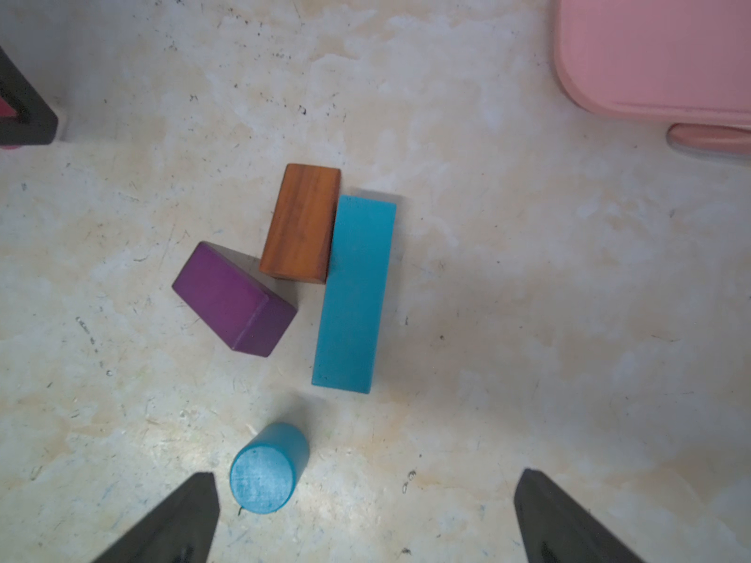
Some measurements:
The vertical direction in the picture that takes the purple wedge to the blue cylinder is down.
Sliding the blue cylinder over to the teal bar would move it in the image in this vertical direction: up.
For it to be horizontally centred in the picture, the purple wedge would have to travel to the right.
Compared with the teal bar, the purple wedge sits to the left in the photo.
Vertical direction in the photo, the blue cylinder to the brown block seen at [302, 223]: up.
